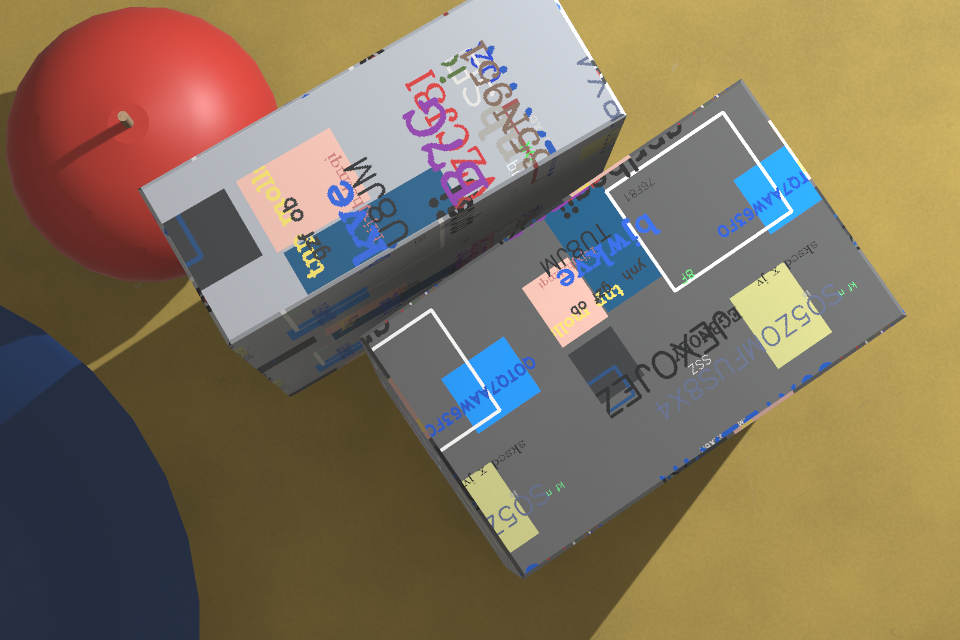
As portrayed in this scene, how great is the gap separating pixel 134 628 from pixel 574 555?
119 mm

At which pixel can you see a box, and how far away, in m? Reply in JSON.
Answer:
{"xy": [385, 181], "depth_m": 0.468}

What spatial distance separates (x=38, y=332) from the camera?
2.039 feet

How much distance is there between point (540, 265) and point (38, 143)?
0.16 m

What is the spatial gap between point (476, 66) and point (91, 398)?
0.20 m

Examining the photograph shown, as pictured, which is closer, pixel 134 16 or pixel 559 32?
pixel 559 32

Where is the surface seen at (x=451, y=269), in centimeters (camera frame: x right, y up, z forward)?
(-0.7, 1.2, 56.3)

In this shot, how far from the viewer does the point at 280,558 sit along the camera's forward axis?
2.106 ft

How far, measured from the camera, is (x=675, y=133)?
19.34 inches

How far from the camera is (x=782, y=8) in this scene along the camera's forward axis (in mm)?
657

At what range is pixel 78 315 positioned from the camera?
0.65 m

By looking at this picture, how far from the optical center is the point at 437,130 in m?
0.47

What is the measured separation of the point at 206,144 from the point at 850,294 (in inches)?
7.09

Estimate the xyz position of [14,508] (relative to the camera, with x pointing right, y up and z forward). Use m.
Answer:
(-0.125, -0.051, 0.638)

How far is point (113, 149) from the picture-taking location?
0.58m

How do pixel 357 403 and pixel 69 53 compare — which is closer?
pixel 69 53

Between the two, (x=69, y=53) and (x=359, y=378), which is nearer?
(x=69, y=53)

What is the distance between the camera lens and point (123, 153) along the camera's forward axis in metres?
0.58
